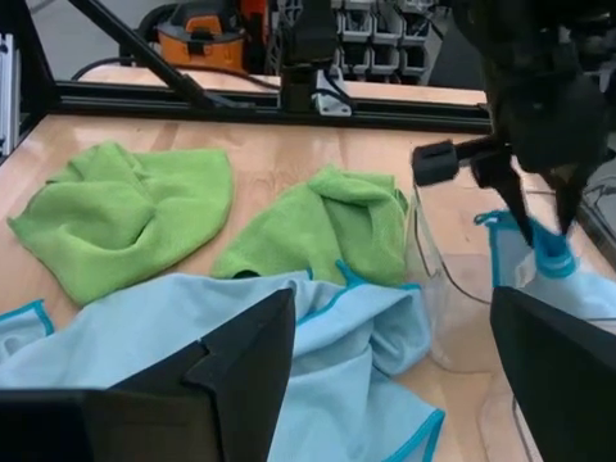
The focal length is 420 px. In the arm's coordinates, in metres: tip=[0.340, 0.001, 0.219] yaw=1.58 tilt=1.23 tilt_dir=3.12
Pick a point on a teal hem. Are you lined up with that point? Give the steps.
Teal hem: at (35, 306)
Where the gripper would land if lowered straight down: below the picture
Offset right in the picture ≈ -0.256 m
Offset up in the picture ≈ 0.149 m
Picture right, in the arm's axes = (cos(yaw), sin(yaw)) = (cos(1.58), sin(1.58)) = (-0.009, 1.000)
Picture up, in the arm's axes = (-sin(yaw), cos(yaw)) = (-1.000, -0.009)
Move = offset right × picture right + offset up × picture up = -0.256 × (-0.009, 1.000) + 0.149 × (-1.000, -0.009) = (-0.147, -0.257) m
Goal = tip + move = (0.340, 0.001) + (-0.147, -0.257) = (0.193, -0.256) m
Length of the move = √((-0.147)² + (-0.257)²) = 0.296 m
Lined up (within 0.02 m)? 0.296 ≥ 0.02, so no
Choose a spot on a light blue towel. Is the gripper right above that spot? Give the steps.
Light blue towel: at (354, 417)
Where the gripper would land if lowered straight down: below the picture
Offset right in the picture ≈ 0.011 m
Offset up in the picture ≈ 0.071 m
Picture right, in the arm's axes = (cos(yaw), sin(yaw)) = (cos(1.58), sin(1.58)) = (-0.009, 1.000)
Picture up, in the arm's axes = (-sin(yaw), cos(yaw)) = (-1.000, -0.009)
Move = offset right × picture right + offset up × picture up = 0.011 × (-0.009, 1.000) + 0.071 × (-1.000, -0.009) = (-0.071, 0.010) m
Goal = tip + move = (0.340, 0.001) + (-0.071, 0.010) = (0.269, 0.011) m
Length of the move = √((-0.071)² + 0.010²) = 0.072 m
Lined up (within 0.02 m)? 0.072 ≥ 0.02, so no
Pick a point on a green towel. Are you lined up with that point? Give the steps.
Green towel: at (128, 209)
Where the gripper would land if lowered straight down: below the picture
Offset right in the picture ≈ -0.207 m
Offset up in the picture ≈ 0.240 m
Picture right, in the arm's axes = (cos(yaw), sin(yaw)) = (cos(1.58), sin(1.58)) = (-0.009, 1.000)
Picture up, in the arm's axes = (-sin(yaw), cos(yaw)) = (-1.000, -0.009)
Move = offset right × picture right + offset up × picture up = -0.207 × (-0.009, 1.000) + 0.240 × (-1.000, -0.009) = (-0.238, -0.209) m
Goal = tip + move = (0.340, 0.001) + (-0.238, -0.209) = (0.102, -0.208) m
Length of the move = √((-0.238)² + (-0.209)²) = 0.317 m
Lined up (within 0.02 m)? 0.317 ≥ 0.02, so no
